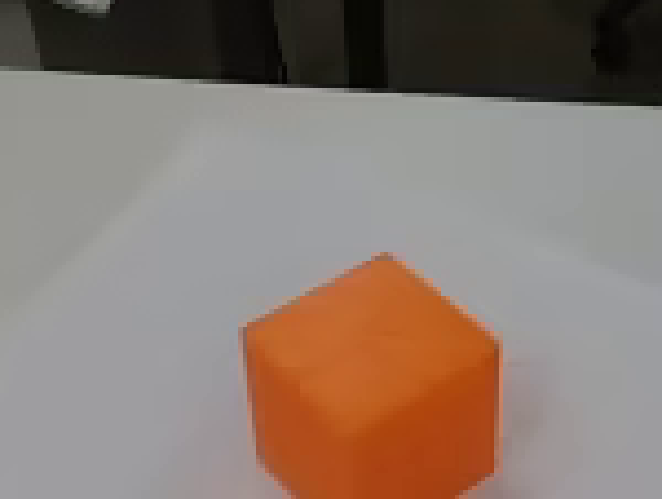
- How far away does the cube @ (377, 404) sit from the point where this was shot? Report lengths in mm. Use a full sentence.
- The z-distance from the camera to the cube @ (377, 404) is 338 mm.
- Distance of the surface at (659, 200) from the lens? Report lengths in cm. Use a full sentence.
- The estimated depth of the surface at (659, 200) from the camera is 67.7 cm.
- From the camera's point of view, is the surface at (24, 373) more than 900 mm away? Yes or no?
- no
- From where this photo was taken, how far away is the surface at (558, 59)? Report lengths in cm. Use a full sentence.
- The estimated depth of the surface at (558, 59) from the camera is 240.4 cm.
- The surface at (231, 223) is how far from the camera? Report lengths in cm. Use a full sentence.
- The surface at (231, 223) lies at roughly 47.6 cm from the camera.
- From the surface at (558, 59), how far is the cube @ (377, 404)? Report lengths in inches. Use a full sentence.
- distance from the surface at (558, 59) to the cube @ (377, 404) is roughly 84.2 in
